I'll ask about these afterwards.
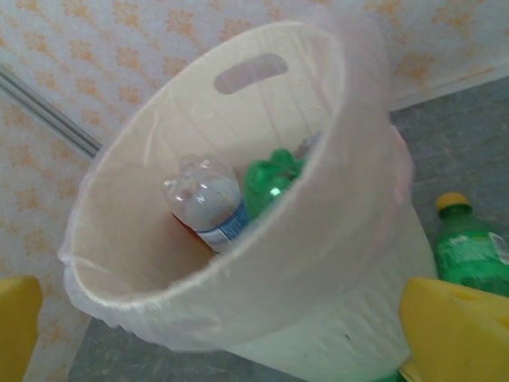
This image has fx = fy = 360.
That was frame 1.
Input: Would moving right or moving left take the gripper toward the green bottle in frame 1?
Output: Right
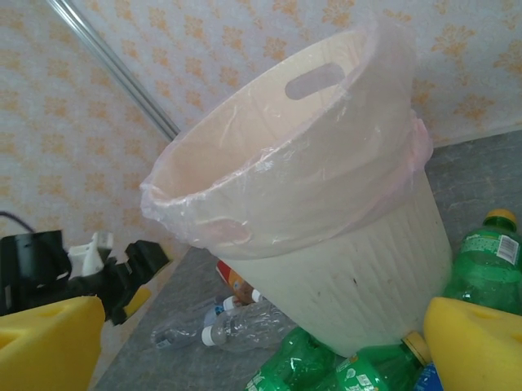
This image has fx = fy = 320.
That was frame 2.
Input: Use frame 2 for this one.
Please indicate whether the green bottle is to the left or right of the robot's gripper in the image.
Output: Right
